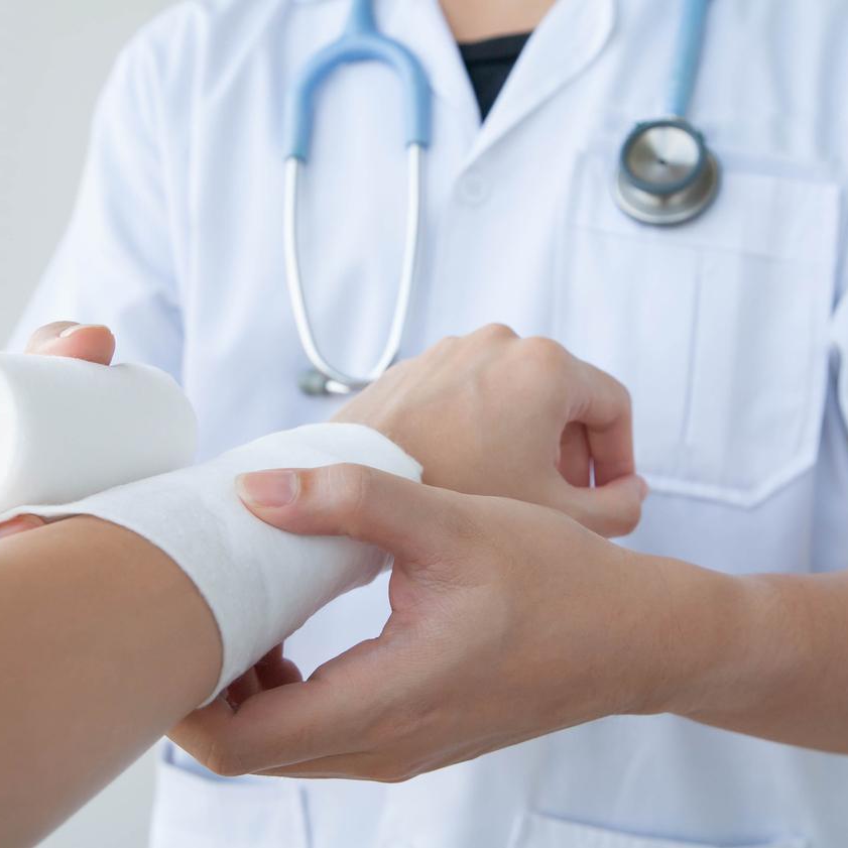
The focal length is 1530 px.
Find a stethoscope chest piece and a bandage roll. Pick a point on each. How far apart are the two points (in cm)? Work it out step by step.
Stethoscope chest piece: at (665, 172), depth ≈ 61.6 cm
Bandage roll: at (35, 431), depth ≈ 40.1 cm
Gap in the image plane ≈ 22.3 cm
Depth gap = 61.6 − 40.1 = 21.5 cm
Straight-line distance = √(gap in the image plane² + depth gap²) = √(22.3² + 21.5²) = 31.0 cm
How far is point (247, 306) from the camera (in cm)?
65.1
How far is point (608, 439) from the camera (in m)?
0.561
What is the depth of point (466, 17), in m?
0.695
